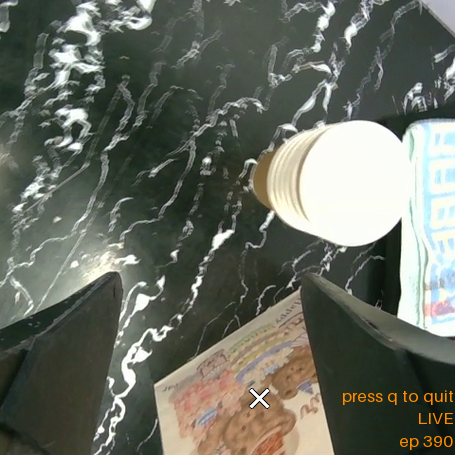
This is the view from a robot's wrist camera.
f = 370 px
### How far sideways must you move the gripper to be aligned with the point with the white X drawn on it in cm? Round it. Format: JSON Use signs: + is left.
{"left_cm": -4}

